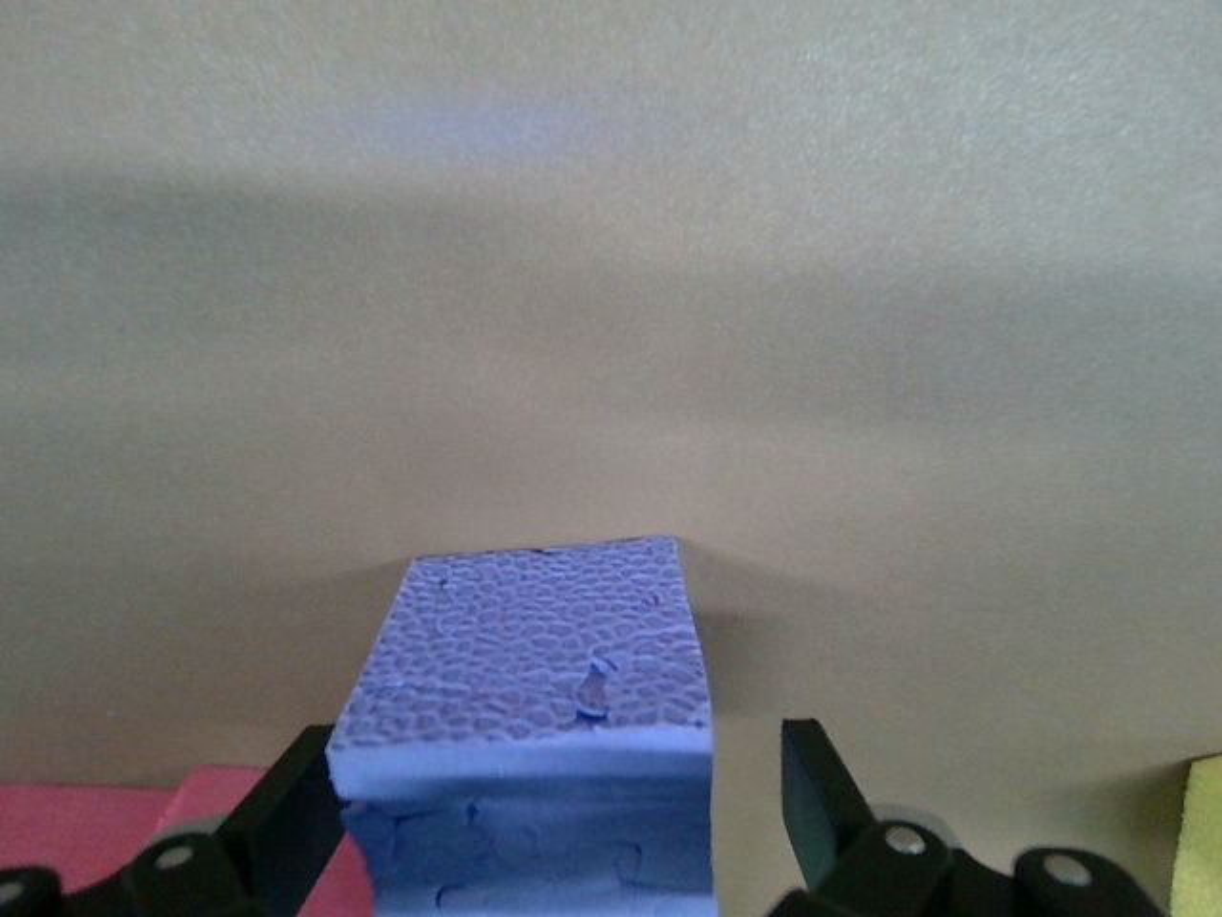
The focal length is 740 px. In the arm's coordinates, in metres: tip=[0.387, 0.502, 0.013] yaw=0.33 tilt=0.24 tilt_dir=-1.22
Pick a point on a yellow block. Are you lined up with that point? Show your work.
Yellow block: pixel (1194, 845)
Going straight down, the gripper lands at: (569, 683)
Error right in the image ≈ 0.167 m
Error up in the image ≈ -0.055 m
Image right, in the arm's axes = (cos(yaw), sin(yaw)) = (cos(0.33), sin(0.33)) = (0.946, 0.324)
Image up, in the arm's axes = (-sin(yaw), cos(yaw)) = (-0.324, 0.946)
Move = error right · image right + error up · image up = 0.167 · (0.946, 0.324) + (-0.055) · (-0.324, 0.946) = (0.176, 0.002) m
New position = tip + move = (0.387, 0.502) + (0.176, 0.002) = (0.563, 0.504) m
Distance to move = √(0.176² + 0.002²) = 0.176 m
Lined up (within 0.02 m)? 0.176 ≥ 0.02, so no
